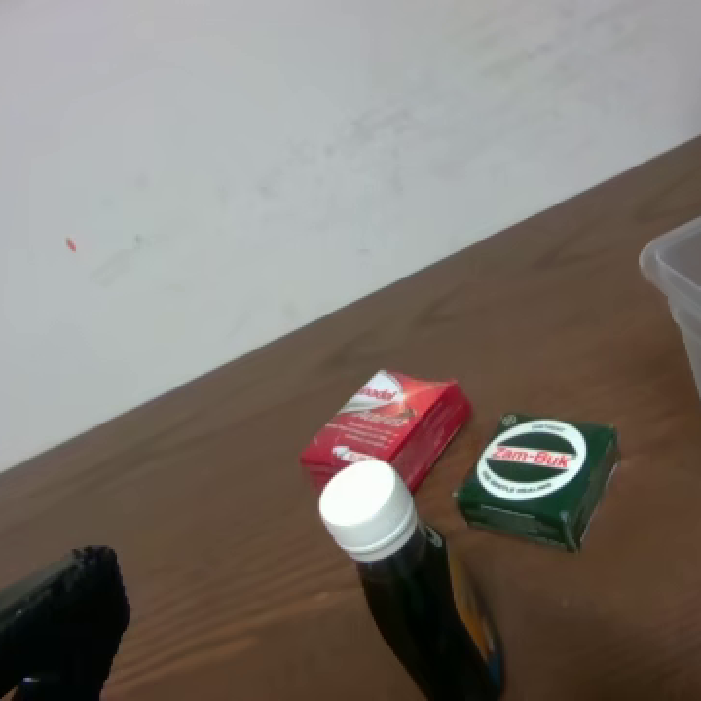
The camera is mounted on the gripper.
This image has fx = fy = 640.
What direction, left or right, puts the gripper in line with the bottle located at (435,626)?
right
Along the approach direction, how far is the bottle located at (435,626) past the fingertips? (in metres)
0.087 m
